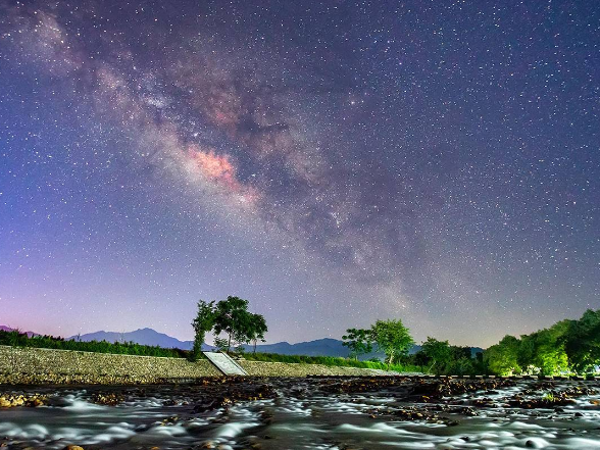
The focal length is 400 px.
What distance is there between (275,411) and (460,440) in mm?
7999

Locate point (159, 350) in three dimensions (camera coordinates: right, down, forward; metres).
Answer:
(-16.29, 14.63, 45.80)

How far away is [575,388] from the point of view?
24.1 metres

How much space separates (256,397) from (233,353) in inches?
1719

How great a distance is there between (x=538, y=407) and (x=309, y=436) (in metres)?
10.4

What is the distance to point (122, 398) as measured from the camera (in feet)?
63.4

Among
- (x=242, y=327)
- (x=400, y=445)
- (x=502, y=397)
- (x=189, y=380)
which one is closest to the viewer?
(x=400, y=445)

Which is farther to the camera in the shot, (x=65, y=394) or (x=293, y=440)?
(x=65, y=394)

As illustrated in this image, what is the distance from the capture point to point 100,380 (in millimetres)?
32233

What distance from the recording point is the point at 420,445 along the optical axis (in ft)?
26.9

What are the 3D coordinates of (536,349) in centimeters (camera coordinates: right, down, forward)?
(4019, 2137, 6957)

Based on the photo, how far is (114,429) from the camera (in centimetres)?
1053

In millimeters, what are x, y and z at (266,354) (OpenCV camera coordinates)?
(-5491, 21300, 65188)

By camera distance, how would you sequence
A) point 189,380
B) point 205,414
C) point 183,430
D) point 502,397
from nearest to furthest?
point 183,430 → point 205,414 → point 502,397 → point 189,380

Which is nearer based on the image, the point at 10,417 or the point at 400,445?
the point at 400,445

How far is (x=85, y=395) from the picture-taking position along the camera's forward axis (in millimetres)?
20176

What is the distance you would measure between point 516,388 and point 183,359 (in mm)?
35971

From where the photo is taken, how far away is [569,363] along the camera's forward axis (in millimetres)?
60528

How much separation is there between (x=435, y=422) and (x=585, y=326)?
192 ft

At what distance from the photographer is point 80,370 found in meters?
33.1

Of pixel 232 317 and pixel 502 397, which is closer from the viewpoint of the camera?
pixel 502 397

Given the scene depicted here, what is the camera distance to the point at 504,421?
11.2m

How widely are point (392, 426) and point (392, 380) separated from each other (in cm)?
2823
